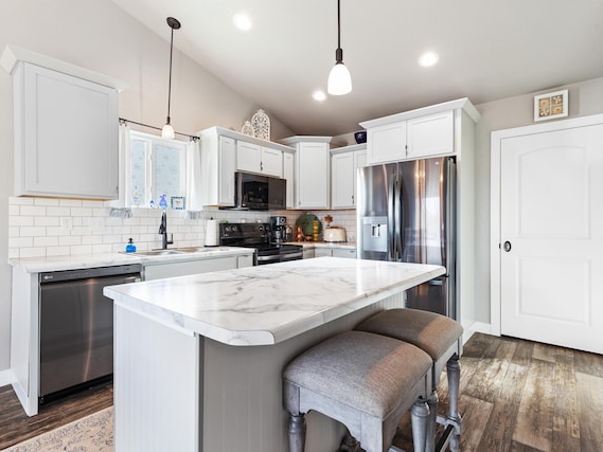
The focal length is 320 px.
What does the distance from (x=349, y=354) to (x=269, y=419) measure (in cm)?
37

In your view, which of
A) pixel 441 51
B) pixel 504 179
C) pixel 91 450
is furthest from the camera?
pixel 504 179

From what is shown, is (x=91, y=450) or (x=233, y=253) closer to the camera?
(x=91, y=450)

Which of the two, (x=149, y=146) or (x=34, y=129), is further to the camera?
(x=149, y=146)

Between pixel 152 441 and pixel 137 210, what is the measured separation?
2499 mm

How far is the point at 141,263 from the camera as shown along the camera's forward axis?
252cm

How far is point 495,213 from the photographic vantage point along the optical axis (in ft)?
11.4

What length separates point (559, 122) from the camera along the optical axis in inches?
123

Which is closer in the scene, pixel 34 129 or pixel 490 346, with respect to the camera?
pixel 34 129

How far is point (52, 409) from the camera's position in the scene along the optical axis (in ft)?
6.80

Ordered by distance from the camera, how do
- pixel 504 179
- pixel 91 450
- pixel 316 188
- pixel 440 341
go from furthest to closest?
1. pixel 316 188
2. pixel 504 179
3. pixel 91 450
4. pixel 440 341

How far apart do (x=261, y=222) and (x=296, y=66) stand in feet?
6.37

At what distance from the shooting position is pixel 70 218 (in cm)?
269

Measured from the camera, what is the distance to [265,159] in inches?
159

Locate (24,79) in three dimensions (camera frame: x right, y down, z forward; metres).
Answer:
(-1.92, -1.01, 2.20)

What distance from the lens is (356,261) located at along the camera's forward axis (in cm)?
204

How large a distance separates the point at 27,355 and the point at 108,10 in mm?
2945

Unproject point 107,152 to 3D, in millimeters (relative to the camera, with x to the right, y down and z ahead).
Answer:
(-1585, -597, 2616)

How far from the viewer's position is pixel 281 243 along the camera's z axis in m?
4.40

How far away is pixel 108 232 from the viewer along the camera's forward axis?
9.62 ft

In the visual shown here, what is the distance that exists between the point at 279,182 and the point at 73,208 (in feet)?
7.24

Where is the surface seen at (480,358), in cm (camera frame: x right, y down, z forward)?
(159, 118, 292)

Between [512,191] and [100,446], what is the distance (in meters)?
3.96
